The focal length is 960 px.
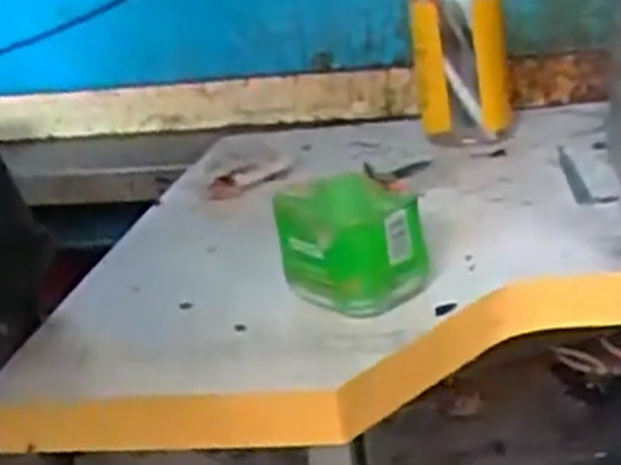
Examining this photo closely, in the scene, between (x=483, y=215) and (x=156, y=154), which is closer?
(x=483, y=215)

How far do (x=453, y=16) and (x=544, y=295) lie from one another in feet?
1.407

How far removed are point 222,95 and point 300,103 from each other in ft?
0.358

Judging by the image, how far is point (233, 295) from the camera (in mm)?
680

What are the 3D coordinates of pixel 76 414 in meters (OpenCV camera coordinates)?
(-0.139, 0.108, 0.574)

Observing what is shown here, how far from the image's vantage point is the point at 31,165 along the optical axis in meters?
1.469

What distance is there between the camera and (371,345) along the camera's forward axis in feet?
1.889

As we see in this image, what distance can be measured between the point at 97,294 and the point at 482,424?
1.420 metres

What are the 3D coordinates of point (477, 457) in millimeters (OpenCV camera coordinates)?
(323, 437, 1842)

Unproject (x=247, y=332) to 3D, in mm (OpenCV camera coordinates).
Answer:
(-40, 64, 615)

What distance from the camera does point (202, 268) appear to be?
0.736 m

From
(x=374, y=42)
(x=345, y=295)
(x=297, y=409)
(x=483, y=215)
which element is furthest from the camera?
(x=374, y=42)

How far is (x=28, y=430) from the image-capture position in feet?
1.920

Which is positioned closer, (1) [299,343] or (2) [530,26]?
(1) [299,343]

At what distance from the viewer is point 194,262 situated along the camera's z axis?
0.752 metres

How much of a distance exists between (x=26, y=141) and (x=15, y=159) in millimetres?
38

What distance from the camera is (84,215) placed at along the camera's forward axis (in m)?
1.256

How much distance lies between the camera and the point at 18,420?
585 mm

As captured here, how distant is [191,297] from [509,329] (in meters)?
0.227

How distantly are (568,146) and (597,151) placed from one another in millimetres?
27

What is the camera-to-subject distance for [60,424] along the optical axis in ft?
1.894

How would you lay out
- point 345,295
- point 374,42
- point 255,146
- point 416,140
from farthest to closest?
point 374,42 → point 255,146 → point 416,140 → point 345,295

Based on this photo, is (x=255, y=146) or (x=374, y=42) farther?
(x=374, y=42)
